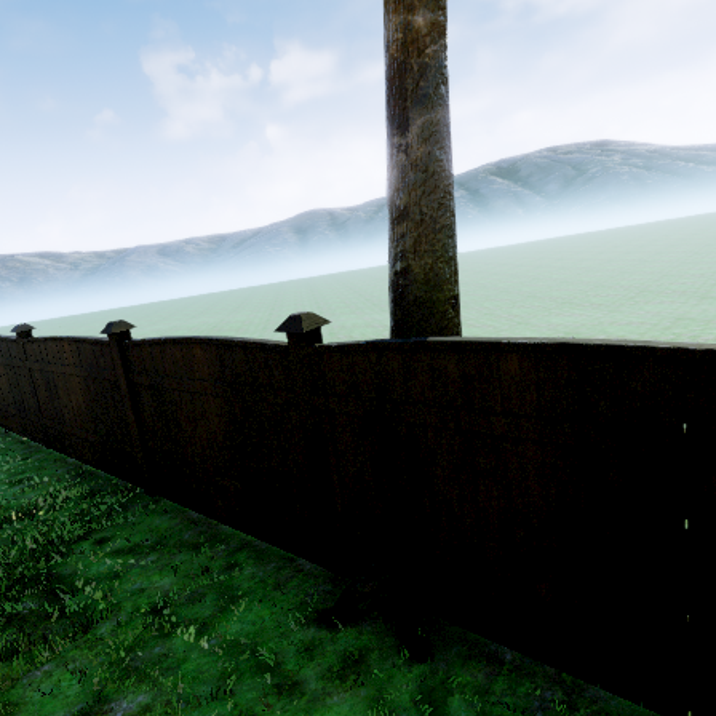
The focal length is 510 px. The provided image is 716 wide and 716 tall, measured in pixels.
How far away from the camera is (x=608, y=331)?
11883 millimetres

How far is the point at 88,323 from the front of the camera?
126ft

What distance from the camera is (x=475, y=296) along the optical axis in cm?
2209

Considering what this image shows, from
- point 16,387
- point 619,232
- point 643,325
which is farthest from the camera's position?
point 619,232

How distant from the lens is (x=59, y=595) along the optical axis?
4491mm

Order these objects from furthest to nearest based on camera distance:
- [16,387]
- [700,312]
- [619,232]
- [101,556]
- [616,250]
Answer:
[619,232]
[616,250]
[700,312]
[16,387]
[101,556]

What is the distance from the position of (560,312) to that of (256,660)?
1425 cm

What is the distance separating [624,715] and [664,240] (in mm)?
37767

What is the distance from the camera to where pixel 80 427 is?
24.3 ft

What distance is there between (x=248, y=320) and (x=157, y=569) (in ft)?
67.6

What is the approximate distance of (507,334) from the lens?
1302cm

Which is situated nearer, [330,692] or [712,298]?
[330,692]

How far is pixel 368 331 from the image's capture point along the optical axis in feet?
53.1

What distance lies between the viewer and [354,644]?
3.64m

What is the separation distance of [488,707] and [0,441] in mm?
10051

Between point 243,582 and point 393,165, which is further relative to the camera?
point 243,582

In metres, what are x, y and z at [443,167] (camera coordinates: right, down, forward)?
(0.58, -1.34, 3.62)

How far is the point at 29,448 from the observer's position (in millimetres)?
8808

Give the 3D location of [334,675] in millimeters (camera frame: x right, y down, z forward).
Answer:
(-169, 2071, 3385)

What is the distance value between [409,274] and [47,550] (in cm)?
488

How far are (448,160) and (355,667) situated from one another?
3.50 m

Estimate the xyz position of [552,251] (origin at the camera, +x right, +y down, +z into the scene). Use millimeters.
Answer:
(14203, -7996, 39716)

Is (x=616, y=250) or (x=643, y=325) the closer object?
(x=643, y=325)
